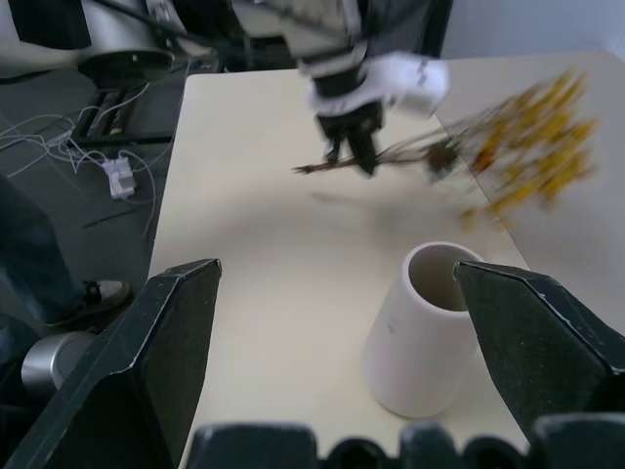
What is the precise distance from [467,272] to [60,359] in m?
0.42

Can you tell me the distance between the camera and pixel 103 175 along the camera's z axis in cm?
148.3

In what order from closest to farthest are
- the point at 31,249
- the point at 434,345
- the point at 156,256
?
the point at 434,345 → the point at 156,256 → the point at 31,249

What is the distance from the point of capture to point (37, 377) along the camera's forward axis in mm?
367

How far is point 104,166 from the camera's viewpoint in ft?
4.53

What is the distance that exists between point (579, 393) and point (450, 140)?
37.6cm

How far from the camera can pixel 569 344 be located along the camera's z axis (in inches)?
2.52

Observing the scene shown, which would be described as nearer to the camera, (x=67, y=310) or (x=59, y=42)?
(x=59, y=42)

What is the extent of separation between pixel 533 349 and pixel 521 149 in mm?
364

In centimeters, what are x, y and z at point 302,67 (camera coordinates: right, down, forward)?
(-0.4, -13.5, 31.3)

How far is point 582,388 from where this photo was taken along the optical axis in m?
0.06

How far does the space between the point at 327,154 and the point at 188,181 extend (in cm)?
19.0

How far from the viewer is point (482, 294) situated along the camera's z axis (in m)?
0.09

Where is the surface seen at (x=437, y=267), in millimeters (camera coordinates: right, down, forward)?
(87, 22, 257)

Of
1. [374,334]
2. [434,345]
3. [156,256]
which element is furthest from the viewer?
[156,256]

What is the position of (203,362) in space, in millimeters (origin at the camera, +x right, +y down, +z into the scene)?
(-23, 29, 87)

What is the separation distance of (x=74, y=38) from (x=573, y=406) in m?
0.32

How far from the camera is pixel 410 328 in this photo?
237mm

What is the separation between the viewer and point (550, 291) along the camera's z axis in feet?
0.24

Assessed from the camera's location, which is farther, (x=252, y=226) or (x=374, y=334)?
(x=252, y=226)

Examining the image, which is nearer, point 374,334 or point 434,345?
point 434,345

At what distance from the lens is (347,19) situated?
0.903 ft

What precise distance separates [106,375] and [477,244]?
0.43 m
